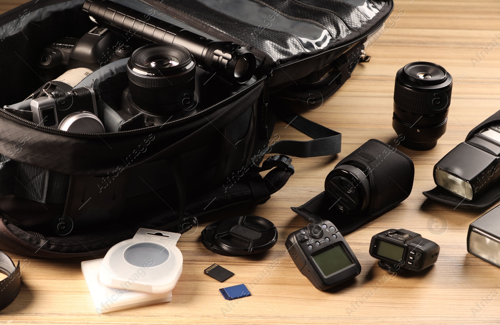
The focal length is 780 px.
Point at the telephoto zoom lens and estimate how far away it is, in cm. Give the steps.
Position in the image: (421, 105)
Endpoints: (416, 150), (425, 62)
Size in pixels = sqrt((425 - 416)^2 + (150 - 62)^2) = 88 px
Real size ≈ 11.8 cm
Distance = focal length * real size / size in pixels = 780 * 11.8 / 88 = 104.6 cm
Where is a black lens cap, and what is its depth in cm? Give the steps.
Position in the image: (239, 236)
Endpoints: (201, 238), (277, 233)
Size in pixels = sqrt((277 - 201)^2 + (238 - 233)^2) = 76 px
Real size ≈ 9.0 cm
Distance = focal length * real size / size in pixels = 780 * 9.0 / 76 = 92.4 cm
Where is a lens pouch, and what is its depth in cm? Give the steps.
Position in the image: (377, 188)
Endpoints: (310, 221), (408, 156)
Size in pixels = sqrt((408 - 310)^2 + (221 - 156)^2) = 118 px
Real size ≈ 14.4 cm
Distance = focal length * real size / size in pixels = 780 * 14.4 / 118 = 95.2 cm
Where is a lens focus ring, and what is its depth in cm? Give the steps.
Position in the image: (422, 100)
Endpoints: (394, 98), (449, 102)
Size in pixels = sqrt((449 - 394)^2 + (102 - 98)^2) = 55 px
Real size ≈ 7.3 cm
Distance = focal length * real size / size in pixels = 780 * 7.3 / 55 = 103.5 cm
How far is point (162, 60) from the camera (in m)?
0.91
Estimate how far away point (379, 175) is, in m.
0.94
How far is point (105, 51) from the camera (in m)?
1.04
